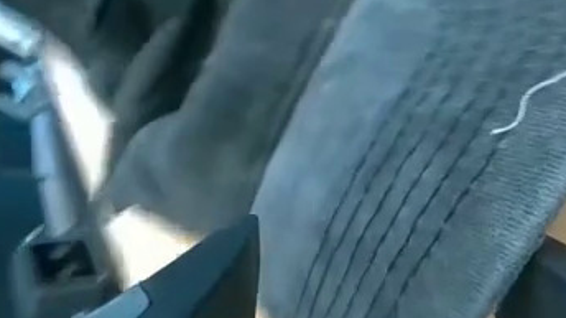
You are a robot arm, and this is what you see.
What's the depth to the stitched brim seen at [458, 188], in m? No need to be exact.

0.10 metres.

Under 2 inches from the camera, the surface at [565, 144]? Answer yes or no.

No.

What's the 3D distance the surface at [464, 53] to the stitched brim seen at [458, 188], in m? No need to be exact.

0.03 metres.

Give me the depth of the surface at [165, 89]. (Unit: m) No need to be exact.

0.22 metres.

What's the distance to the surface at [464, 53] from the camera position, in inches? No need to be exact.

4 inches.

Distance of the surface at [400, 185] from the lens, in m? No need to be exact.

0.11 metres.

